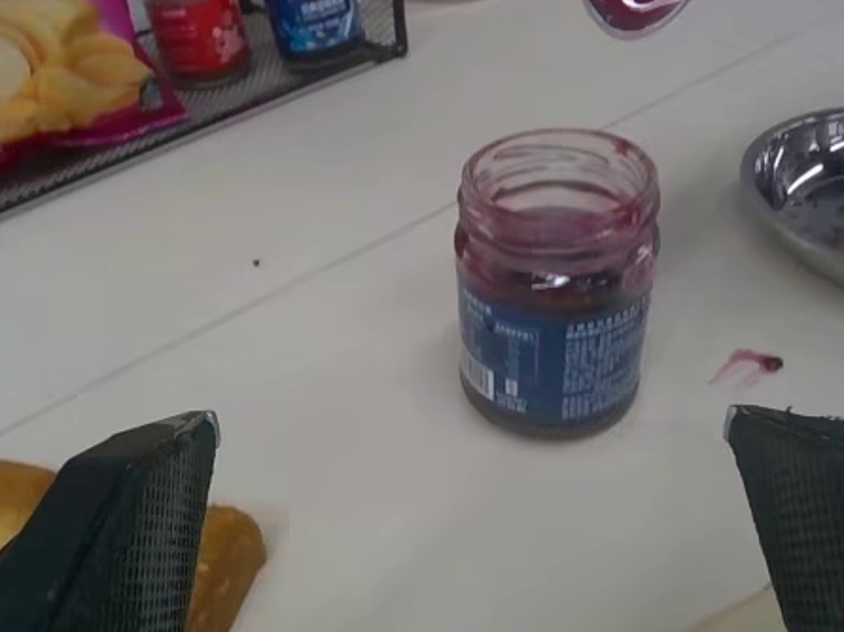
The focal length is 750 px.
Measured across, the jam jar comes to two inches.
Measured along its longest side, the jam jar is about four inches.
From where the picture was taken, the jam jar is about eight inches away.
